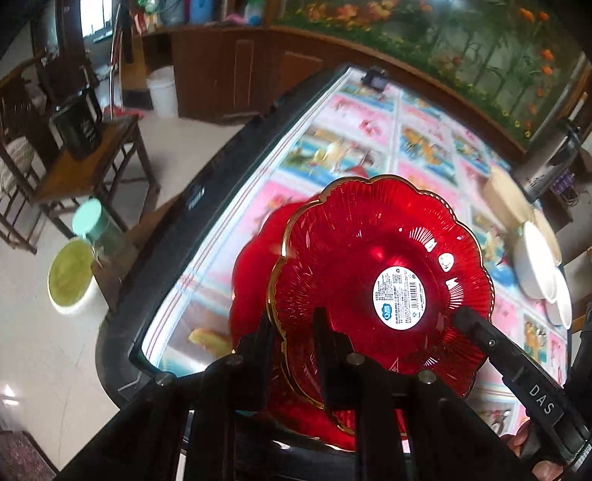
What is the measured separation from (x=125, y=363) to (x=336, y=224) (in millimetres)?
193

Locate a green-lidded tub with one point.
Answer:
[71, 278]

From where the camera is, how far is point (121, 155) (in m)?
0.717

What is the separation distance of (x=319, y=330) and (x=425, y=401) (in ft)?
0.179

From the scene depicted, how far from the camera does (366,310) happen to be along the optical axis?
0.141 m

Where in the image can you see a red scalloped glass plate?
[381,278]

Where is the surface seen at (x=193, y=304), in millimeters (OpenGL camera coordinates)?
(-82, -50, -171)

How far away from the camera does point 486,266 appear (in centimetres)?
25.4

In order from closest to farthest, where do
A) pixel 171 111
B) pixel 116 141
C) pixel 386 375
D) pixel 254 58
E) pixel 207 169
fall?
pixel 386 375
pixel 207 169
pixel 116 141
pixel 254 58
pixel 171 111

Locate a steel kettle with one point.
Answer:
[546, 170]

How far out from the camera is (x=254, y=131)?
29.3cm

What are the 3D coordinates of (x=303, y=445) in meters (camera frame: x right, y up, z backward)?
(0.006, -0.154, -0.128)

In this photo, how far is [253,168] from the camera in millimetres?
257

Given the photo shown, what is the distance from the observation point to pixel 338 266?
14.7 centimetres

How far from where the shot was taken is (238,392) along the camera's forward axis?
64 millimetres

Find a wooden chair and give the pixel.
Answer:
[88,162]

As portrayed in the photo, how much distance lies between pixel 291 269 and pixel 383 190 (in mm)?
89

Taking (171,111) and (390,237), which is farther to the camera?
(171,111)

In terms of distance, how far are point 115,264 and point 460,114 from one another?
157.1cm

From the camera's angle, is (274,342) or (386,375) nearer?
(386,375)

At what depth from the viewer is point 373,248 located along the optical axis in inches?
6.20
